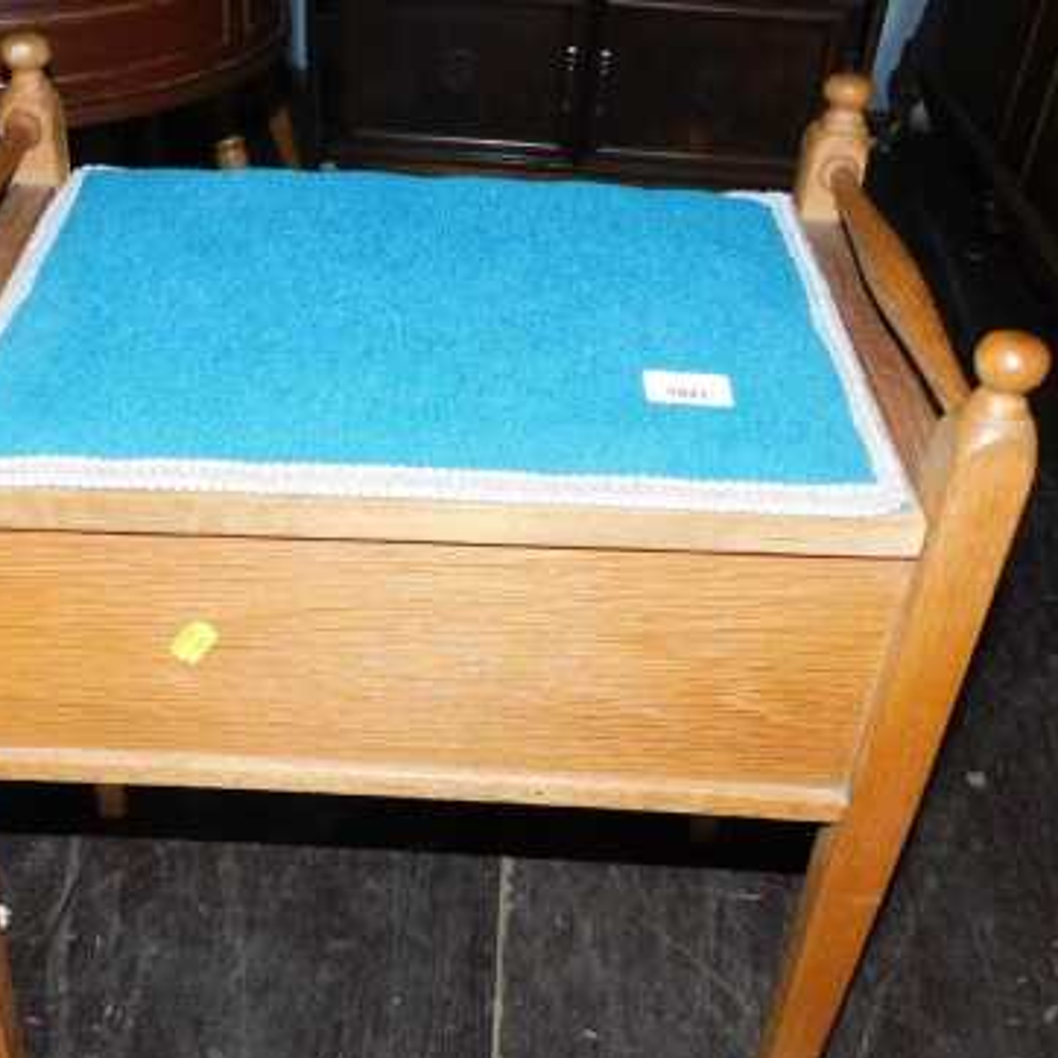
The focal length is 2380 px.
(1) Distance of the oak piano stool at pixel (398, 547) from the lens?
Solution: about 42.5 inches
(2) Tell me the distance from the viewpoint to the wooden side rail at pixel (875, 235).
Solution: about 48.0 inches
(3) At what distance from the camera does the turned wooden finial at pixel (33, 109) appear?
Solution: about 51.5 inches
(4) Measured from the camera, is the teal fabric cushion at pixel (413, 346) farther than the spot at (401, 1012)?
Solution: no
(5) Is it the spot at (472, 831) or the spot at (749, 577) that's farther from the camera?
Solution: the spot at (472, 831)
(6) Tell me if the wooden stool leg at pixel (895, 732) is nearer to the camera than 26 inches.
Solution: no
